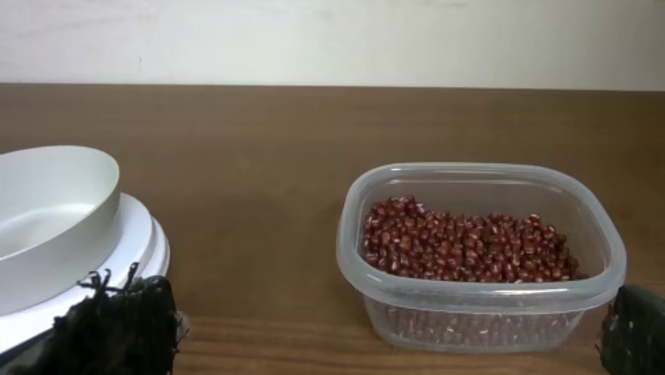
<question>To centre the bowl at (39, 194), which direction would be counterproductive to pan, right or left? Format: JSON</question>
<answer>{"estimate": "right"}</answer>
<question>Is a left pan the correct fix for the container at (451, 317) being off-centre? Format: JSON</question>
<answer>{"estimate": "no"}</answer>
